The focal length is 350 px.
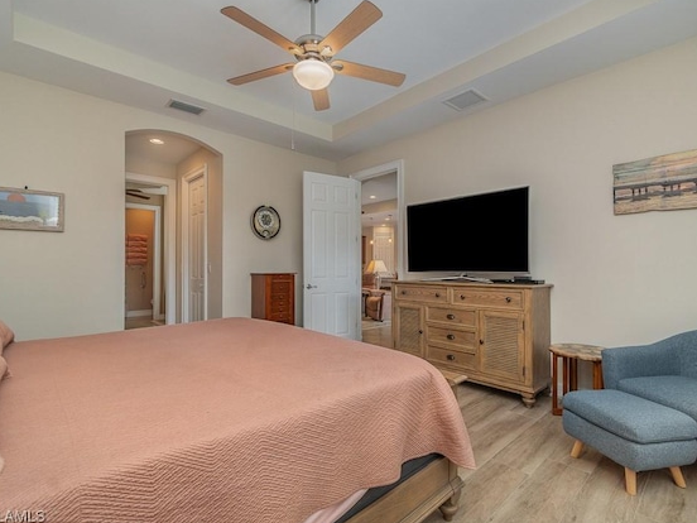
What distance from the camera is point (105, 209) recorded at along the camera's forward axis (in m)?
3.39

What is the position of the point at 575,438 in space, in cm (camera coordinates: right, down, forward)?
(132, 103, 199)

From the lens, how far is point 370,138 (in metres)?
4.32

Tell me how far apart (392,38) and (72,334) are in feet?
12.1

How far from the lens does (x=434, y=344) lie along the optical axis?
3345 mm

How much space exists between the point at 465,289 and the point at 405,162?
6.29ft

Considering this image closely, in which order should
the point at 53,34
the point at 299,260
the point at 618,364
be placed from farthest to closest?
the point at 299,260 > the point at 53,34 > the point at 618,364

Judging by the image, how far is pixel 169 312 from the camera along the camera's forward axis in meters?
5.78

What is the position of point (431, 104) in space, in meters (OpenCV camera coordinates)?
(0.81, -1.53, 3.40)

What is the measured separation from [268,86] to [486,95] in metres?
2.08

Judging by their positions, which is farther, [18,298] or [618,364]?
[18,298]

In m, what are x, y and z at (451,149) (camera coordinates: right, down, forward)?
(1.13, -1.22, 3.81)

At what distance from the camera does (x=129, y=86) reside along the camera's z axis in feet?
10.2

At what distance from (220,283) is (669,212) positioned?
4228mm

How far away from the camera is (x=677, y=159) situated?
235 centimetres

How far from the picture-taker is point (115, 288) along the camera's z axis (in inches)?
135

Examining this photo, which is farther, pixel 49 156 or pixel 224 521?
pixel 49 156

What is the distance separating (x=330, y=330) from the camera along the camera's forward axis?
14.6 ft

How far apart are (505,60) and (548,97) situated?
0.63m

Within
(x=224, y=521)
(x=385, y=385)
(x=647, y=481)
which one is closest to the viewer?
(x=224, y=521)

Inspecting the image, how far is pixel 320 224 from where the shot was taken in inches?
176

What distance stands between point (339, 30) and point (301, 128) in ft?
7.30

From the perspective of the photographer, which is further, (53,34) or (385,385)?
(53,34)
